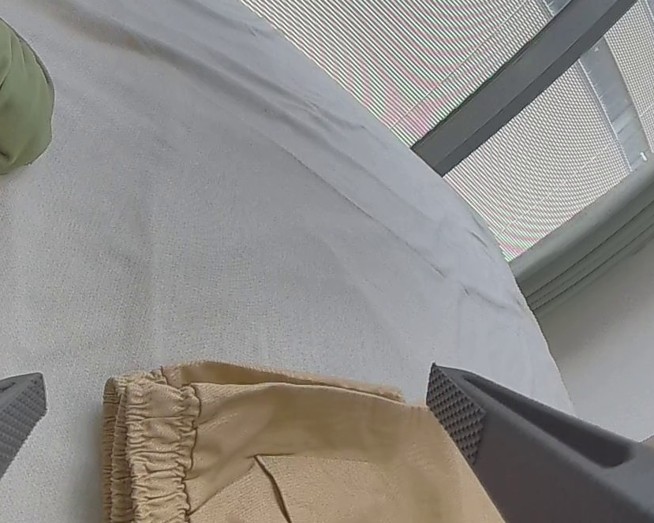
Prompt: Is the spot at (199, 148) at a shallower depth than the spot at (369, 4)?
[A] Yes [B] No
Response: [A] Yes

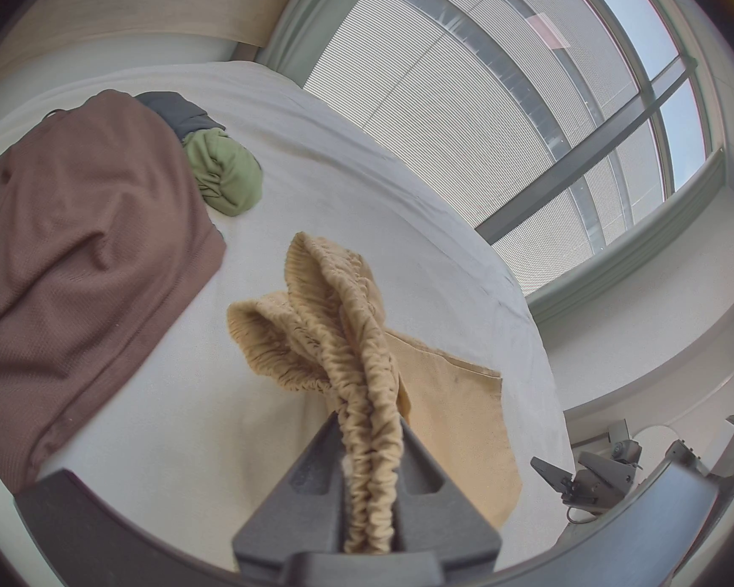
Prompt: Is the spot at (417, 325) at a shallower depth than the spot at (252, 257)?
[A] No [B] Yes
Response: [A] No

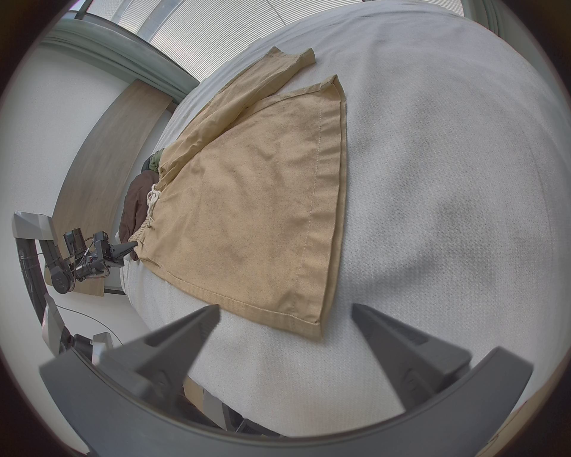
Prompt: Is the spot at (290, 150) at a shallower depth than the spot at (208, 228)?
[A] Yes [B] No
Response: [A] Yes

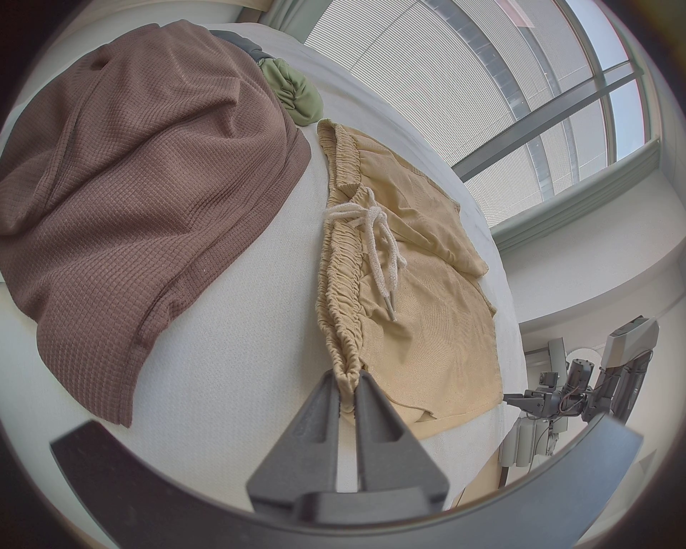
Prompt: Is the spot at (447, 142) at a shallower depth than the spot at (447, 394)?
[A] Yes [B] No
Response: [B] No

